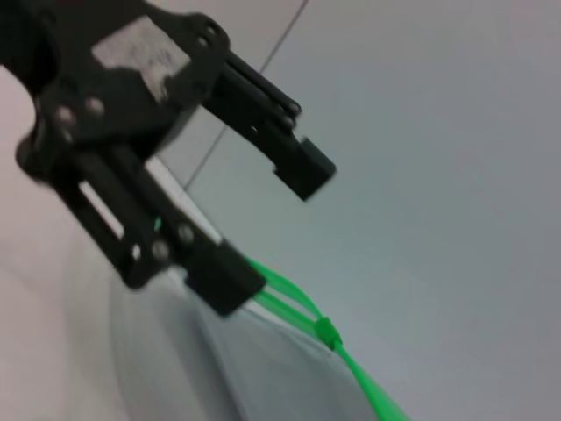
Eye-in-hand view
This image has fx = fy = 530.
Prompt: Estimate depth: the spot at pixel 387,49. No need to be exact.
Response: about 46 cm

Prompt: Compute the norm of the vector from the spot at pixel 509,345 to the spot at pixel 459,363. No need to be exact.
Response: about 5 cm

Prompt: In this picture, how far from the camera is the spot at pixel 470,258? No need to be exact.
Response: about 42 cm

